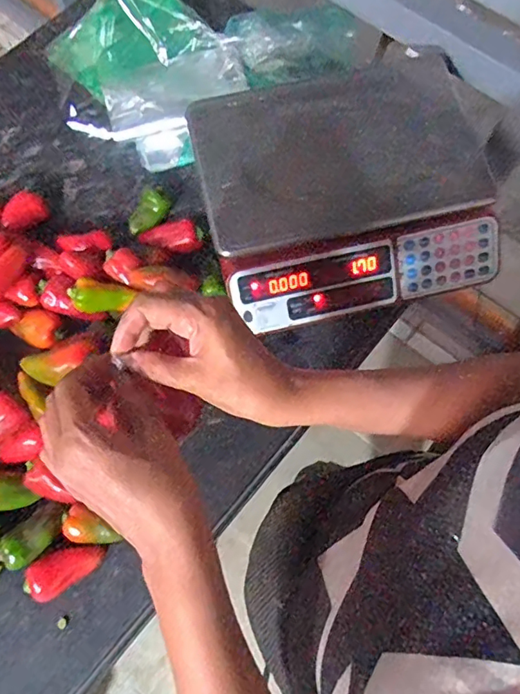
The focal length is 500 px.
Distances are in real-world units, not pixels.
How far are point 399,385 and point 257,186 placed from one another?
0.364 metres

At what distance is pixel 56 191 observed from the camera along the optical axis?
29.18 inches

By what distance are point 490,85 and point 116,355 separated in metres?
0.662

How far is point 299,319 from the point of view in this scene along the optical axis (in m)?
0.634

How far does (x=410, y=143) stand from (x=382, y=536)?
1.639ft

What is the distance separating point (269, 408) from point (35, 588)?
0.383m

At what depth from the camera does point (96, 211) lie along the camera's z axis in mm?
741

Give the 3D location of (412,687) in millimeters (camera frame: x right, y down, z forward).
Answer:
(62, 138, 204)

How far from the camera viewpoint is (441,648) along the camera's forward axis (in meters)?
0.207

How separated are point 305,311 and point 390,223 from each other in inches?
5.85

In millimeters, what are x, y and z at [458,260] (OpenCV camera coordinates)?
(249, -109, 633)

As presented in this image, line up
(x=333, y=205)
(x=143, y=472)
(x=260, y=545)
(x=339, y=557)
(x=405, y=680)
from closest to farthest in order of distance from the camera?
(x=405, y=680), (x=143, y=472), (x=339, y=557), (x=260, y=545), (x=333, y=205)

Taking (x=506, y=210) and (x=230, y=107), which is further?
(x=506, y=210)

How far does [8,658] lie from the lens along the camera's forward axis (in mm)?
563

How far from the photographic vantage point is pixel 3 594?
1.875 ft

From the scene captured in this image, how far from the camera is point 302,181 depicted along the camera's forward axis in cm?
62.9

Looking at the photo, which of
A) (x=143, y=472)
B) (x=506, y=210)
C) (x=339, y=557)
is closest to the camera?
(x=143, y=472)

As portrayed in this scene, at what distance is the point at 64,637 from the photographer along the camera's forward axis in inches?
22.20

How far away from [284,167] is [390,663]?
1.794 ft

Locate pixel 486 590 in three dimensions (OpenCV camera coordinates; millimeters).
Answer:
(94, 101, 209)

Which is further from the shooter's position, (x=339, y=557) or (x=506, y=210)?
(x=506, y=210)

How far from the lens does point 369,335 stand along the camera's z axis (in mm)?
682

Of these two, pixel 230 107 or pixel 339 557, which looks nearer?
pixel 339 557
